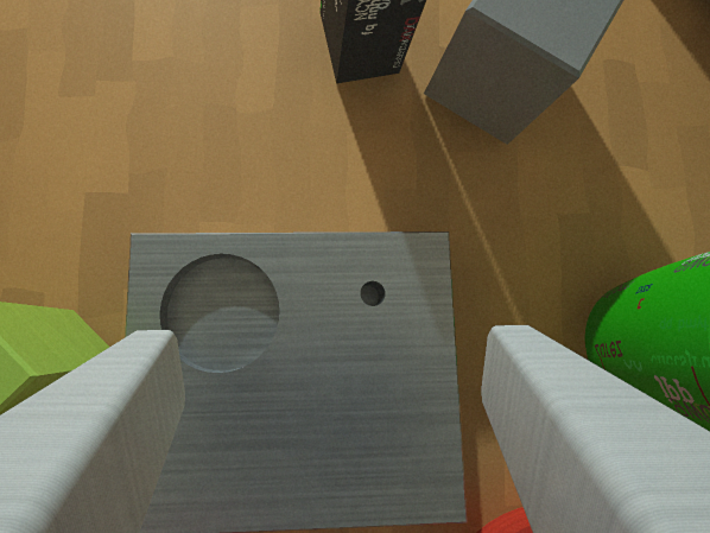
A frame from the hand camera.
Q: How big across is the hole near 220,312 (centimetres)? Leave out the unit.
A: 3.2
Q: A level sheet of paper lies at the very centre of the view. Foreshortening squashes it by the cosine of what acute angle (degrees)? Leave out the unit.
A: 10
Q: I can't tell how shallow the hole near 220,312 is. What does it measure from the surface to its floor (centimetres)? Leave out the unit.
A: 0.8
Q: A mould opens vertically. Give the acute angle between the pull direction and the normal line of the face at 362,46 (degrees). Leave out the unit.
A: 90
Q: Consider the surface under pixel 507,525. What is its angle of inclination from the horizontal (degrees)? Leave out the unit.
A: 87
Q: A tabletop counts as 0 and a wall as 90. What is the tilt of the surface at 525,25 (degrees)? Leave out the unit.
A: 0
